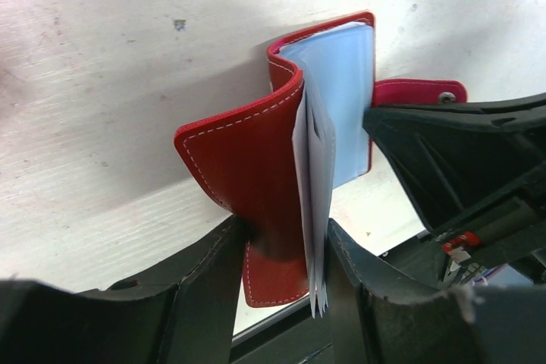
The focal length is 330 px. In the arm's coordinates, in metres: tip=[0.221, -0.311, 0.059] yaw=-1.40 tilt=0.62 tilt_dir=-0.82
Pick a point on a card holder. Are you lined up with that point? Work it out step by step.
Card holder: pixel (234, 147)
Going straight down, the gripper lands at: (282, 223)
Offset right in the image ≈ -0.020 m
Offset up in the image ≈ 0.043 m
Image right, in the arm's axes = (cos(yaw), sin(yaw)) = (cos(-1.40), sin(-1.40)) = (0.170, -0.985)
Image up, in the arm's axes = (-sin(yaw), cos(yaw)) = (0.985, 0.170)
Move = offset right × image right + offset up × image up = -0.020 × (0.170, -0.985) + 0.043 × (0.985, 0.170) = (0.039, 0.027) m
Goal = tip + move = (0.221, -0.311) + (0.039, 0.027) = (0.260, -0.284) m
Length of the move = √(0.039² + 0.027²) = 0.047 m
Lined up (within 0.02 m)? 0.047 ≥ 0.02, so no
